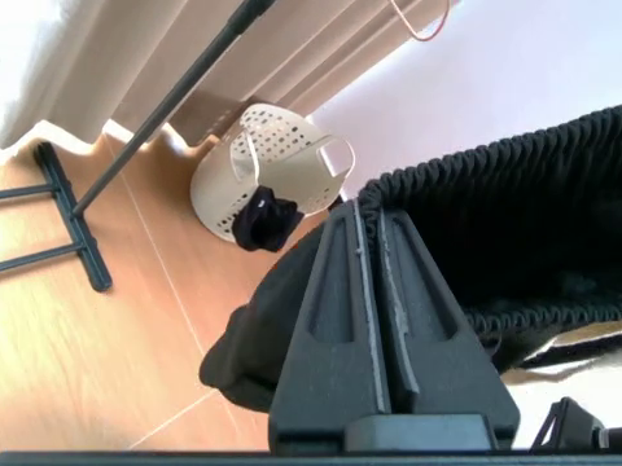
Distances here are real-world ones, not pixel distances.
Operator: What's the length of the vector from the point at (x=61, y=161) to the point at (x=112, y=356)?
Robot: Measured point to point, the point at (x=61, y=161) and the point at (x=112, y=356) are 0.535 m apart.
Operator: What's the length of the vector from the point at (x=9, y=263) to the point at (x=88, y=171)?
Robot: Measured point to point, the point at (x=9, y=263) and the point at (x=88, y=171) are 0.332 m apart.
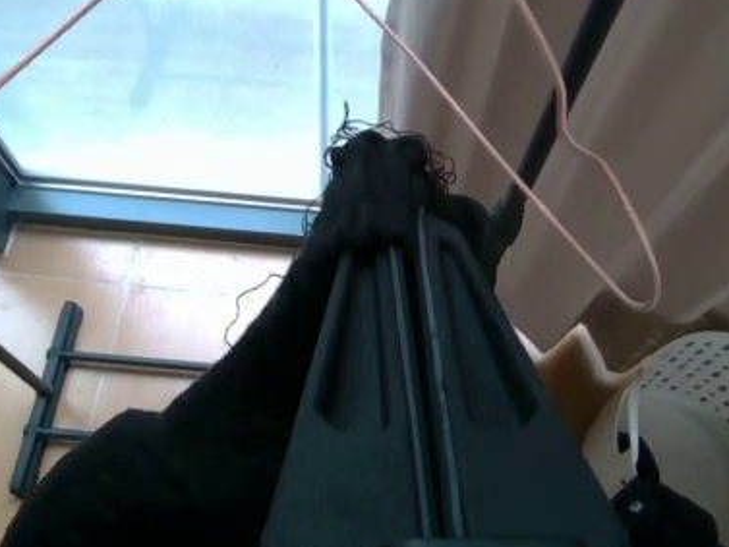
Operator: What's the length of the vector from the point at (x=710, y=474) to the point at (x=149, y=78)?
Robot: Measured point to point, the point at (x=710, y=474) and the point at (x=149, y=78) are 1.391 m apart.
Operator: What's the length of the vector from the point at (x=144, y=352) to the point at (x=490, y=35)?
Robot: Measured point to point, the point at (x=144, y=352) and the point at (x=490, y=35) are 1.002 m apart.
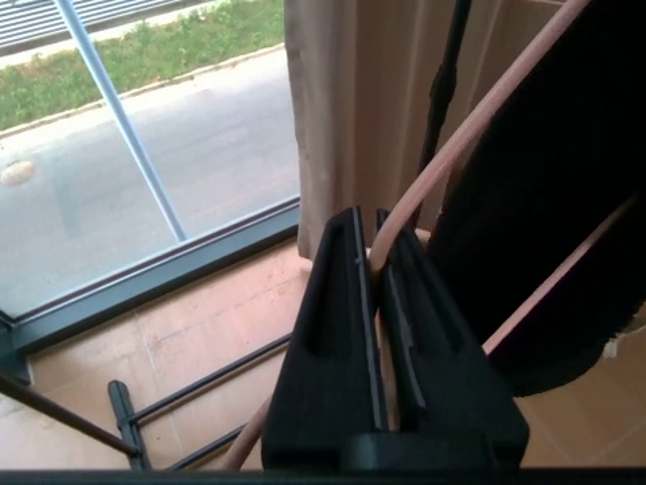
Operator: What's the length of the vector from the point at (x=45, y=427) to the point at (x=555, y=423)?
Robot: Measured point to point, the point at (x=45, y=427) and the point at (x=555, y=423) are 1.324 m apart.
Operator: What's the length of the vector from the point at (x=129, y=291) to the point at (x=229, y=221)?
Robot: Measured point to point, the point at (x=129, y=291) and the point at (x=229, y=221) are 0.371 m apart.
